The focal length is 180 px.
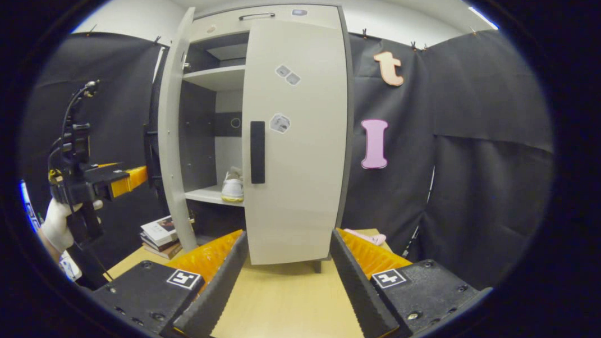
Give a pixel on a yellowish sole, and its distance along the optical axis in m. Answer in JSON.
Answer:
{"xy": [232, 199], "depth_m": 0.492}

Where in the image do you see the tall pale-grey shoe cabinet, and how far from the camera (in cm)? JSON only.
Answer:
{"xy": [266, 125], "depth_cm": 38.5}

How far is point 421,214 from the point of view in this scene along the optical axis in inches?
41.70

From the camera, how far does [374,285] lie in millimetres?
69

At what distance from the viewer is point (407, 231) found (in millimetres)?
1105

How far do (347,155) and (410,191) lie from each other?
2.837 feet

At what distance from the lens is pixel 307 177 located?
44.1cm

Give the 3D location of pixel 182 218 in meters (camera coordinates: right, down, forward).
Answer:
(-0.383, 0.188, 0.473)

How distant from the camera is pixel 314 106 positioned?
401 mm

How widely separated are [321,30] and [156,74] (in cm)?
125.8

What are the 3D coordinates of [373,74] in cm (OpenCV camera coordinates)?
(47.1, -65.7, 90.3)

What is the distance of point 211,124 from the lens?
27.07 inches

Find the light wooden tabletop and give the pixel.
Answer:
(283,305)

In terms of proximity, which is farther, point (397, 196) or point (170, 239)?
point (397, 196)

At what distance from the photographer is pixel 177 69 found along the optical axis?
1.180 feet

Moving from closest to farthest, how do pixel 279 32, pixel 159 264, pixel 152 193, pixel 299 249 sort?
pixel 159 264
pixel 279 32
pixel 299 249
pixel 152 193

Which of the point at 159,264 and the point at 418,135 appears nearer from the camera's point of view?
the point at 159,264

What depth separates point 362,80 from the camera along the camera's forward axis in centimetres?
91.9

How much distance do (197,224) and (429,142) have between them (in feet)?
4.499

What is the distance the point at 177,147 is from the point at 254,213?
331 millimetres
